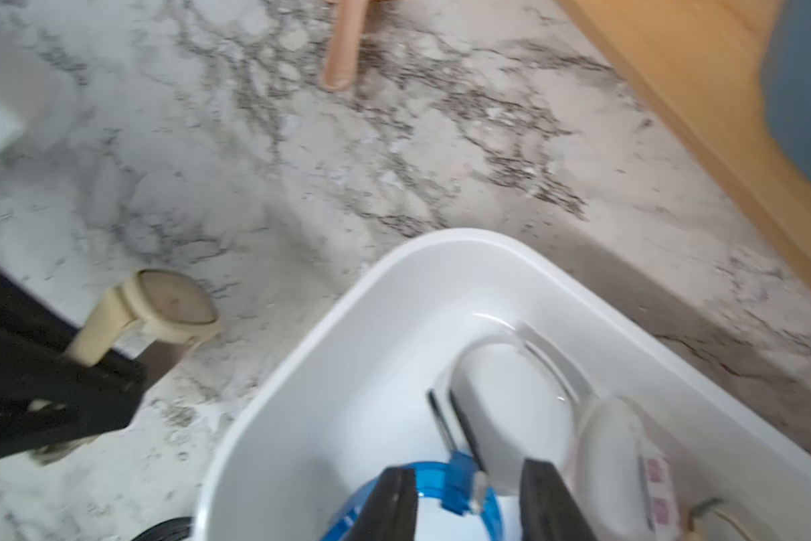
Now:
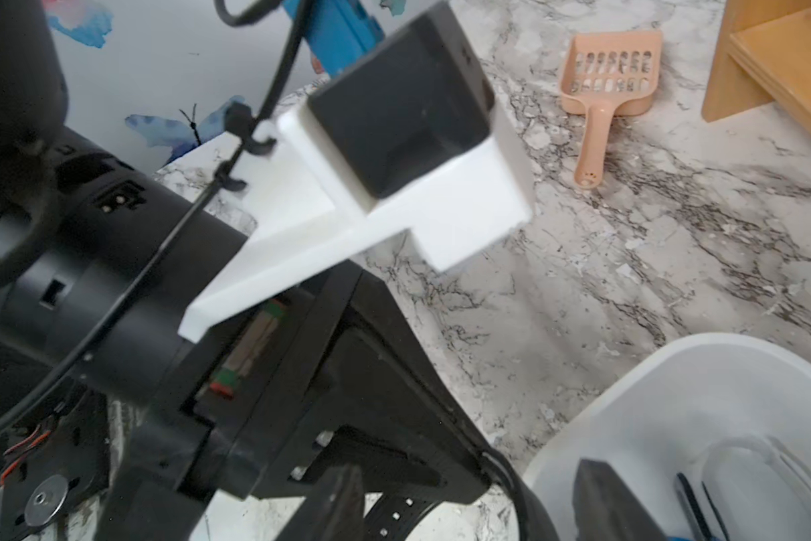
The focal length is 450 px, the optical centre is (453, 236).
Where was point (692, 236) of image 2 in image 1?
[457, 127]
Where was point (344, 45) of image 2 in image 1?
moved
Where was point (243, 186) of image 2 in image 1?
out of view
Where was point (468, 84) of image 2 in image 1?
moved
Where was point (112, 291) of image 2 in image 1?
moved
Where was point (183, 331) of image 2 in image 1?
out of view
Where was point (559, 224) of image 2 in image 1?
[319, 137]
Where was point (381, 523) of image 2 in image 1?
moved
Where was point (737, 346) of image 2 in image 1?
[457, 242]
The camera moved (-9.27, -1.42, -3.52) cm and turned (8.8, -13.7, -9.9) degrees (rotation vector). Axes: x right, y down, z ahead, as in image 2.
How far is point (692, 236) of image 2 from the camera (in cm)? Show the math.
In image 1: (457, 127)
Lens distortion: small
With the camera's turn undone = (457, 127) rotated by (-8.8, 13.7, 9.9) degrees = (578, 207)
Parallax in x = 578 - 692 = -114 px
Pixels from centre = 578 - 453 = 125 px
Depth = (focal length · move right - pixels from centre · move ahead) / parallax = (450 · (-9.27) - 125 · (-3.52)) / (-114) = (-4171.5 - (-440)) / (-114) = -3731.5 / (-114) = 32.7 cm
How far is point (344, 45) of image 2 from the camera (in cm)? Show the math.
In image 1: it moved, so can't triangulate
Depth by eye ≈ 9.1 cm
